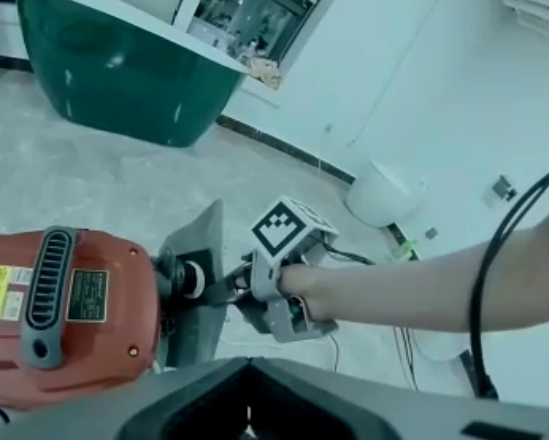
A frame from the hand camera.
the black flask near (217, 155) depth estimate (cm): not in frame
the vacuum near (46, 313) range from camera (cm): 13.7
